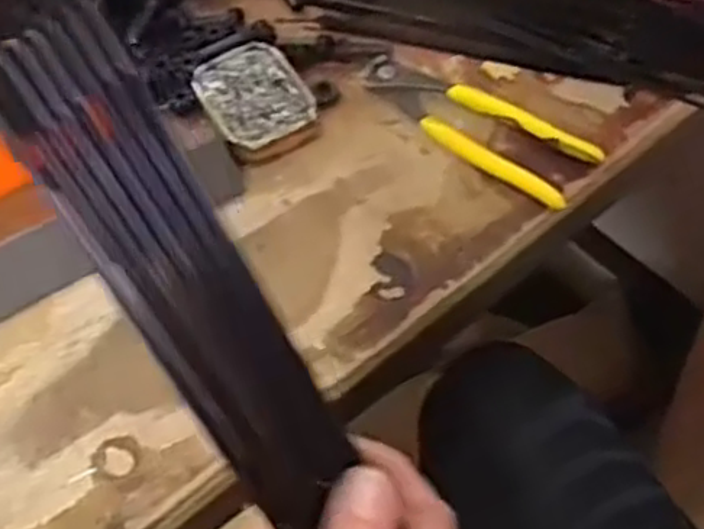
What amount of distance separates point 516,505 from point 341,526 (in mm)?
274

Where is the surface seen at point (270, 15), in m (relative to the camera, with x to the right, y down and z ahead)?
(-0.058, -0.180, 0.646)

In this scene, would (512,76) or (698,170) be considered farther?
(698,170)

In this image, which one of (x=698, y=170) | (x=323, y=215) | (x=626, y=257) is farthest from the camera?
(x=626, y=257)

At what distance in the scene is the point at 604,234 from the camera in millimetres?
1103

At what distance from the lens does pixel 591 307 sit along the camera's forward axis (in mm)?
1219

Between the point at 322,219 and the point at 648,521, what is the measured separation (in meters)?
0.25

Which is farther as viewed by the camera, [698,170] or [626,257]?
[626,257]

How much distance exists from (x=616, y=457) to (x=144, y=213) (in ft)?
1.14

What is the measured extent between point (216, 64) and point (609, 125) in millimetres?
259

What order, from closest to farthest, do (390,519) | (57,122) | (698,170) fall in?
(57,122), (390,519), (698,170)

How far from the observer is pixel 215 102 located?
580 millimetres

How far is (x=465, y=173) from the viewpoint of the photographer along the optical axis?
1.785 feet

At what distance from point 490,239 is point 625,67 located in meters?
0.15

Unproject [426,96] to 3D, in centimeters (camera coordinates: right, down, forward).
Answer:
(4.9, -11.1, 58.3)

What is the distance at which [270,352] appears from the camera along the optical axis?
26.3 centimetres

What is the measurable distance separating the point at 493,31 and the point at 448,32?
31 mm

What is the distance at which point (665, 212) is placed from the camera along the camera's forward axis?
101.8cm

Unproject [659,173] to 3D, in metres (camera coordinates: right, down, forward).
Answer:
(0.351, -0.104, 0.989)

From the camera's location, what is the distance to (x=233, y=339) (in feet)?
0.84

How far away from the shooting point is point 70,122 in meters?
0.23

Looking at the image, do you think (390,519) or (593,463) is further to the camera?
(593,463)

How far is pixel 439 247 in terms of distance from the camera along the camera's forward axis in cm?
51.6
